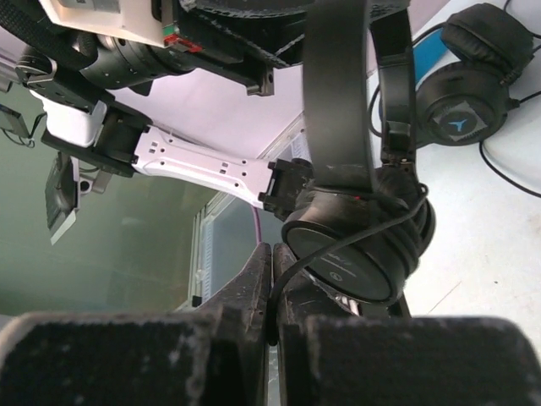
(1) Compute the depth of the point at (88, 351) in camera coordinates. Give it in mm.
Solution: Around 32 mm
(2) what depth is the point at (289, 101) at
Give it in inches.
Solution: Around 31.4 in
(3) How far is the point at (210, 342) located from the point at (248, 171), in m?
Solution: Around 0.483 m
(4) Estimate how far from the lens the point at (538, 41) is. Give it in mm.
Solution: Around 422 mm
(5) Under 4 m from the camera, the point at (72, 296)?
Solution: Yes
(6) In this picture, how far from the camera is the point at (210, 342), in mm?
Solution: Around 35 mm
